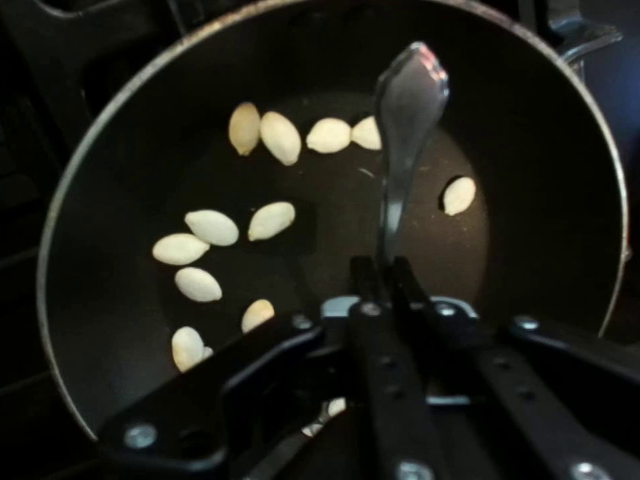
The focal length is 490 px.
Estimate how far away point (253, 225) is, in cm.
18.5
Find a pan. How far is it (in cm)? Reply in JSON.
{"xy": [523, 255], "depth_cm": 19.9}
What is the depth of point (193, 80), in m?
0.148
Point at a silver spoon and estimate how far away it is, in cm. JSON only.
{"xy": [407, 104], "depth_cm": 13.4}
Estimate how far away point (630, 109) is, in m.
0.262
